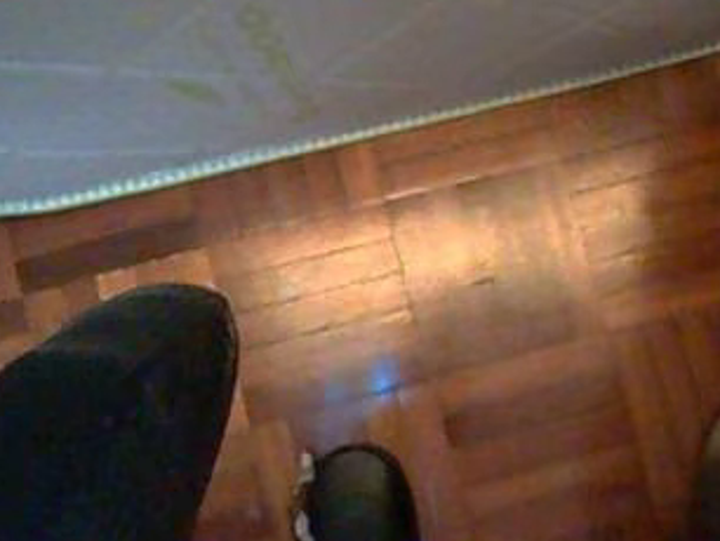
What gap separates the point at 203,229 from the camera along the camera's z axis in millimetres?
659

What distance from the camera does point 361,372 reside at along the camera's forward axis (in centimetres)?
65.0

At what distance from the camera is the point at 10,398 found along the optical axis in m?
0.075

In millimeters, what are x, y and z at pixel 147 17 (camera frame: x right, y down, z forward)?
(-78, -95, 367)

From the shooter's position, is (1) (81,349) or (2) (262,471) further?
(2) (262,471)

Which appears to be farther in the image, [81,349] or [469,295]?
[469,295]

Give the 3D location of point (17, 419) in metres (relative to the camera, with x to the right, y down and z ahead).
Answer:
(-0.024, 0.011, 0.073)

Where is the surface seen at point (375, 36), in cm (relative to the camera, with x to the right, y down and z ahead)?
(0.8, -10.9, 44.4)

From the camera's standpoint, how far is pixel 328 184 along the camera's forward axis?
654 millimetres

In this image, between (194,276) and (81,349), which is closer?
(81,349)

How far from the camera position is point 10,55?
1.231 ft

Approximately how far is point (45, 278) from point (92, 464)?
621 mm

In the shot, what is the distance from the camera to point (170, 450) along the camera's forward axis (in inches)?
3.16

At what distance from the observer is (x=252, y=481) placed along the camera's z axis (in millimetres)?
656

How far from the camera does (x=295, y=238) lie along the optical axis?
65.6 cm

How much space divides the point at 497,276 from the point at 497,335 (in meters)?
0.041

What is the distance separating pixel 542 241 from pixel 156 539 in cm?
58.3

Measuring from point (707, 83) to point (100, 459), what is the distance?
0.631m

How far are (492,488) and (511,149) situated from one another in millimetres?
234

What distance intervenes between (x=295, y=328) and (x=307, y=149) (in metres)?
0.122

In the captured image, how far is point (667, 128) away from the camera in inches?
24.92
